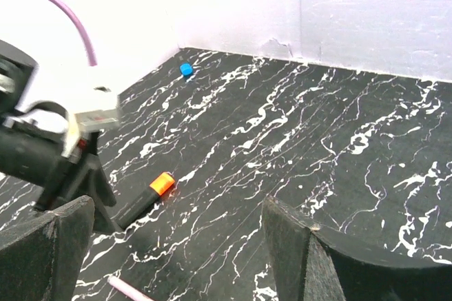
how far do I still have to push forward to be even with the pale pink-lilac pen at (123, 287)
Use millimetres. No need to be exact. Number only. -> 38
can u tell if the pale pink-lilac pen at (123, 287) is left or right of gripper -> left
